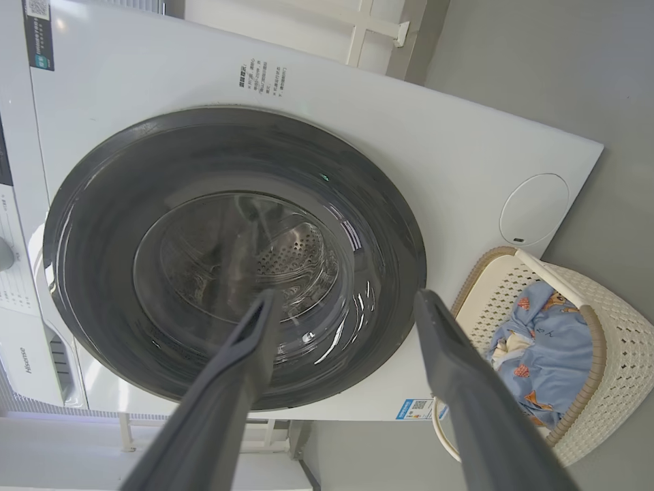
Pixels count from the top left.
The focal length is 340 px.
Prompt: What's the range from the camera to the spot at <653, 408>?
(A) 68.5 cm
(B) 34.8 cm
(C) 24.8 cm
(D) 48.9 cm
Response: (B) 34.8 cm

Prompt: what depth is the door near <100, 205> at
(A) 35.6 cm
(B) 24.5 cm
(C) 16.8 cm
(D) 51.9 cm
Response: (A) 35.6 cm

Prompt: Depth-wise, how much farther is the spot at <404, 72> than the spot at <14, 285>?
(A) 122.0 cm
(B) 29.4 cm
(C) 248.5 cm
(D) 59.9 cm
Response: (D) 59.9 cm

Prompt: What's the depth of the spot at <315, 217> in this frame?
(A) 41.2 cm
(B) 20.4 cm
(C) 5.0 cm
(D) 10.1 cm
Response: (A) 41.2 cm

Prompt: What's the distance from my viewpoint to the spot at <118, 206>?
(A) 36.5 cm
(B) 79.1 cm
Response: (A) 36.5 cm

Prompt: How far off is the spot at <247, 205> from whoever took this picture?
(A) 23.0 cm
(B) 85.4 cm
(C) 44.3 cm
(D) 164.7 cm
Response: (C) 44.3 cm

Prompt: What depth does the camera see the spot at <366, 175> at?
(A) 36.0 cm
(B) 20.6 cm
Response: (A) 36.0 cm

